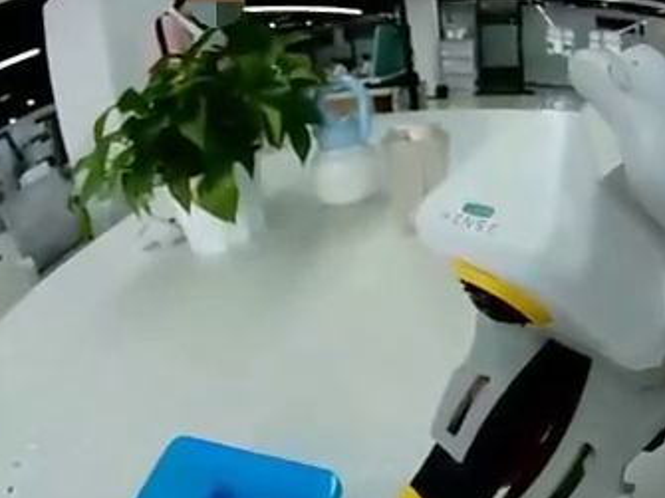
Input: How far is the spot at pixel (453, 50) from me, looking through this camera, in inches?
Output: That's 209.7in.
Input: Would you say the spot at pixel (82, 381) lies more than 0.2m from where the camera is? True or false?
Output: true
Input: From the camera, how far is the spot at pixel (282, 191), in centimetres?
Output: It's 85.6cm away.
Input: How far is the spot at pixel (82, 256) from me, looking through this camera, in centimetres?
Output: Roughly 87.6cm.
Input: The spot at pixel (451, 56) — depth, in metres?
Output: 5.360m or so.
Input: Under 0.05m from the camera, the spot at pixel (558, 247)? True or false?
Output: false
